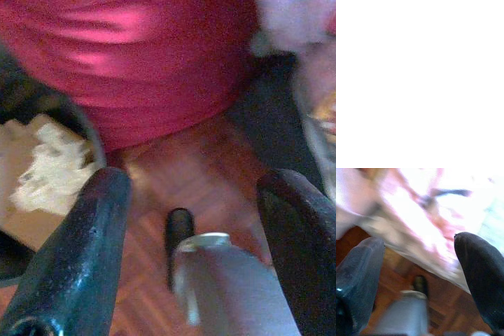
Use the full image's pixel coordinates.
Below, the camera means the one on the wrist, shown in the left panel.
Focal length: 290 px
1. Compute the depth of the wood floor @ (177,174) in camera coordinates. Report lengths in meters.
about 0.675 m
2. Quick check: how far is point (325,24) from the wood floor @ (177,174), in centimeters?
about 44.5 cm
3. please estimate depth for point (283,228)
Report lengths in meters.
about 0.081 m
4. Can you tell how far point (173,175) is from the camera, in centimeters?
about 67.5 cm
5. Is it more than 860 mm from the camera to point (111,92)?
no
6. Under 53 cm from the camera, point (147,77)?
yes
